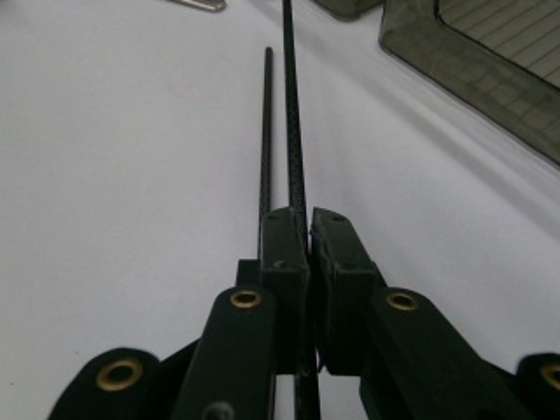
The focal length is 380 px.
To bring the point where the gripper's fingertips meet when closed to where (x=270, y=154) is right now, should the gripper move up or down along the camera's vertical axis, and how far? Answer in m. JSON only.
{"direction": "up", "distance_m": 0.033}

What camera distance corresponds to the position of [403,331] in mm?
63

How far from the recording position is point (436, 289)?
14.5cm

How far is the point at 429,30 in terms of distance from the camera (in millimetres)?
187

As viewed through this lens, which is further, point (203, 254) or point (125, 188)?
point (125, 188)

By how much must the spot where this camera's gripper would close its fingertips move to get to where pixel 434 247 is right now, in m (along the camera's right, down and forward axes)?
(0.057, 0.008, 0.041)

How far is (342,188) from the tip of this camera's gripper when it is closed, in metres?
0.065

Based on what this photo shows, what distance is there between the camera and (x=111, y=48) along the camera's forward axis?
237 mm

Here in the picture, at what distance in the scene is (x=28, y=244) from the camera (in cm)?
16.7

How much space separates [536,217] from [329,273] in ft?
0.409

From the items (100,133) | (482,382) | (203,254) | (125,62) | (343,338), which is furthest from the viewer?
(125,62)

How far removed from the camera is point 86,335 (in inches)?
5.66

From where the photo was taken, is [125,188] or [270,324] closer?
[270,324]

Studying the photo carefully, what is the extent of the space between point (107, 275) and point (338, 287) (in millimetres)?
118

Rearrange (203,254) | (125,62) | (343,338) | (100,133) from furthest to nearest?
(125,62), (100,133), (203,254), (343,338)

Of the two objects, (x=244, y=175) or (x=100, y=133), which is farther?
(x=100, y=133)

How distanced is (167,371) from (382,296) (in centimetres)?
4.0

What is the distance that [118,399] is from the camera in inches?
1.98

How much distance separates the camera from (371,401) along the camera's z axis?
0.228 ft

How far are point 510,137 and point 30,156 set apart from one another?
239mm

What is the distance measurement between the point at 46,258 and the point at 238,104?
11.9 centimetres

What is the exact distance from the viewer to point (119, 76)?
0.727 ft

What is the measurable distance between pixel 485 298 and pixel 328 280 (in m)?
0.095

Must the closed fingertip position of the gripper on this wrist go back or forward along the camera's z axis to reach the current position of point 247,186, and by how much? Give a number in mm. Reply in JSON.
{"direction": "forward", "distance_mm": 62}

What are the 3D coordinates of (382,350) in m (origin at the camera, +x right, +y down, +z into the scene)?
(0.017, 0.023, 0.063)

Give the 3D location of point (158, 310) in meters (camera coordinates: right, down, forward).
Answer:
(-0.048, 0.040, 0.147)

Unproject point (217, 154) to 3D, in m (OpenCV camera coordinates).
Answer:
(-0.031, -0.027, 0.186)
